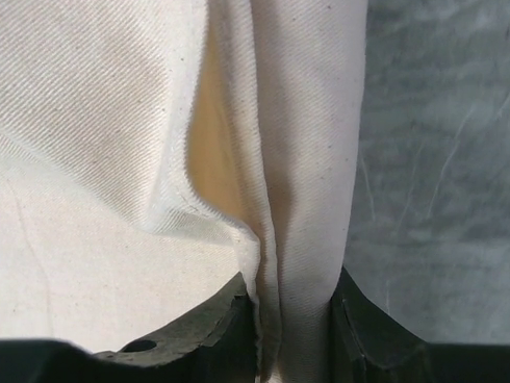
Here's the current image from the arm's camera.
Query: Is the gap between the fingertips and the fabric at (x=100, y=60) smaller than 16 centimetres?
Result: yes
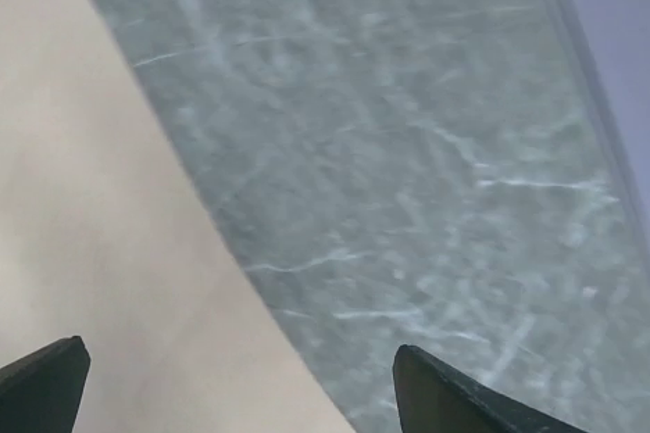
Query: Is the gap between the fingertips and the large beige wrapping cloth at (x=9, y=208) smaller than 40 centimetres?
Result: yes
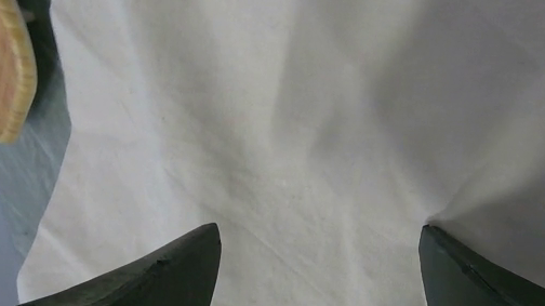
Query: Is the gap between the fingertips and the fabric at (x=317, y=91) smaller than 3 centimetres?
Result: no
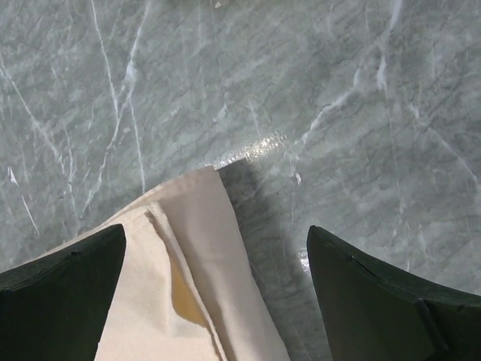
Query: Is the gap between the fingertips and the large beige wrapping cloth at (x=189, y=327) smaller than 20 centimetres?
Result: yes
